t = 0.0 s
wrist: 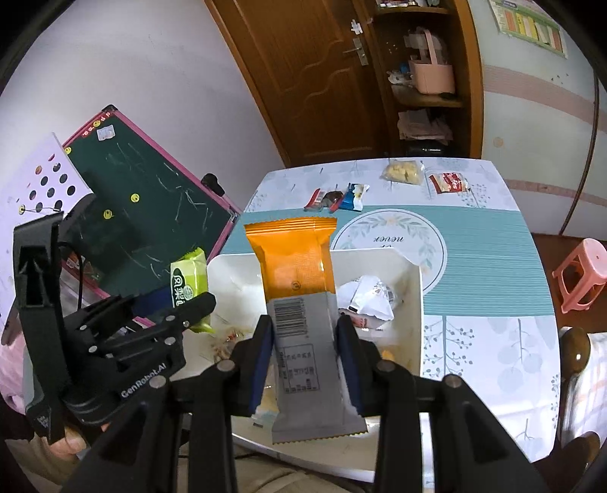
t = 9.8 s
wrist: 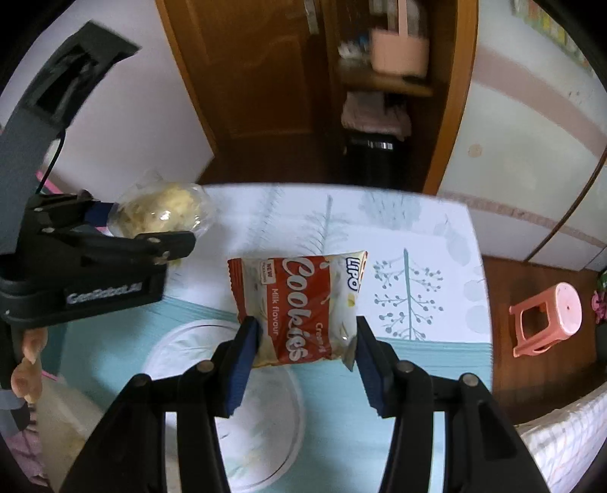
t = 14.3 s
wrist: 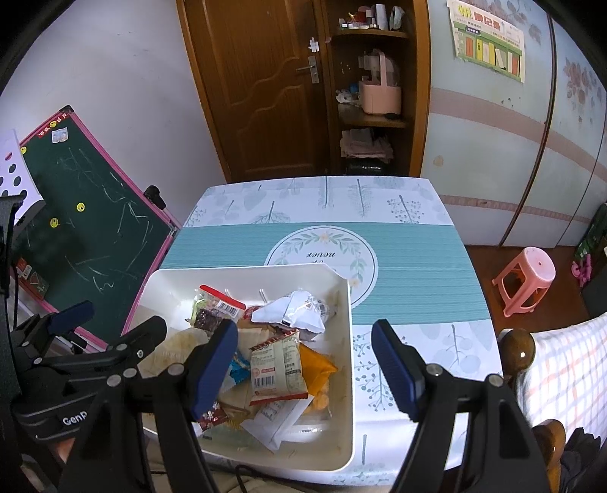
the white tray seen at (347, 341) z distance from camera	24 cm
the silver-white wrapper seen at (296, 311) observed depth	27 cm
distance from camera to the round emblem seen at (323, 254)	42 cm
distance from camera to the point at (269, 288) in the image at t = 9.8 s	12 cm
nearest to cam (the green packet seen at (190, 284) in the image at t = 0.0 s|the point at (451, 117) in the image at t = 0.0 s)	the green packet seen at (190, 284) in the image at t = 0.0 s
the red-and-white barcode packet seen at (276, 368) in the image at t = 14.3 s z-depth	23 cm
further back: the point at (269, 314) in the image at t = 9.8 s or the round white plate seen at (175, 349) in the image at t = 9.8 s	the round white plate seen at (175, 349) in the image at t = 9.8 s
